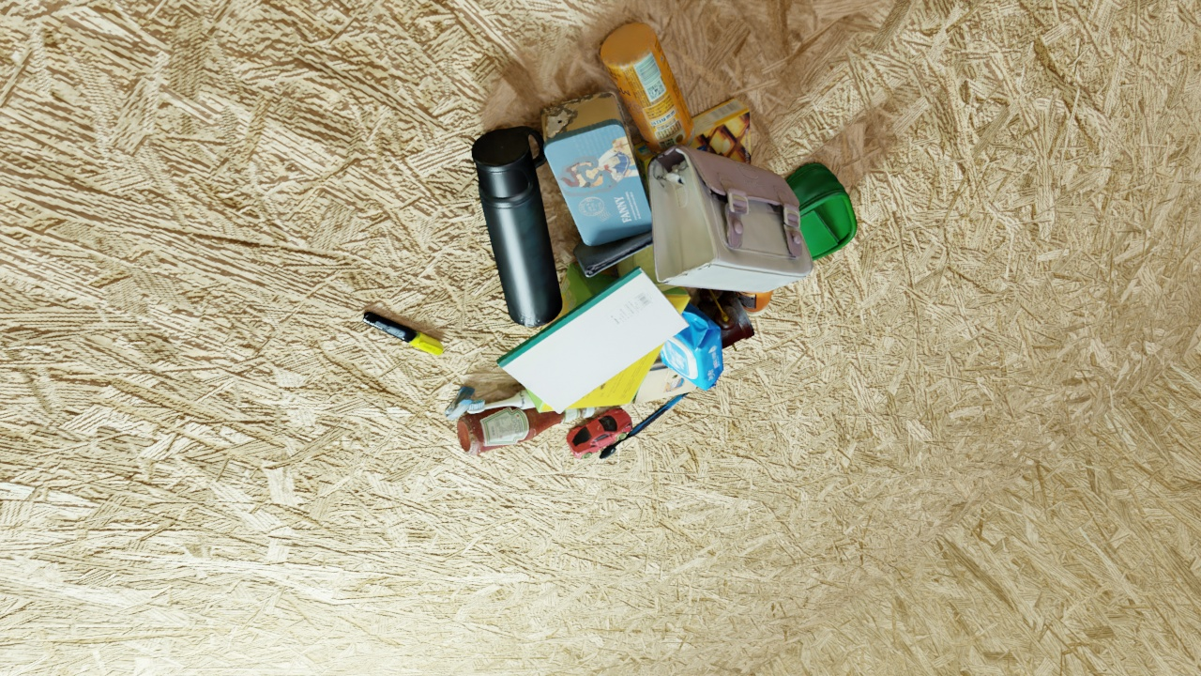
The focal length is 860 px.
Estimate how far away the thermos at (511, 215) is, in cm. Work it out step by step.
Opposite edges: (505, 128), (529, 327)
Physical size parallel to the image plane ~ 22.2 cm
Apparent size = sqrt((529 - 505)**2 + (327 - 128)**2) = 200 px
Depth = focal length * physical size / apparent size = 860 * 22.2 / 200 = 95.5 cm
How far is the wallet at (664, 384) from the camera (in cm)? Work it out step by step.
Opposite edges: (637, 389), (696, 389)
Physical size parallel to the image plane ~ 9.1 cm
Apparent size = 696 - 637 = 59 px
Depth = focal length * physical size / apparent size = 860 * 9.1 / 59 = 132.6 cm
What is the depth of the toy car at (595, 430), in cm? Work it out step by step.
Opposite edges: (569, 448), (630, 416)
Physical size parallel to the image plane ~ 10.6 cm
Apparent size = sqrt((630 - 569)**2 + (448 - 416)**2) = 69 px
Depth = focal length * physical size / apparent size = 860 * 10.6 / 69 = 132.1 cm
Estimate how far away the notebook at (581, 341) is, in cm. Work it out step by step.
Opposite edges: (526, 389), (666, 297)
Physical size parallel to the image plane ~ 20.8 cm
Apparent size = sqrt((666 - 526)**2 + (389 - 297)**2) = 168 px
Depth = focal length * physical size / apparent size = 860 * 20.8 / 168 = 106.5 cm
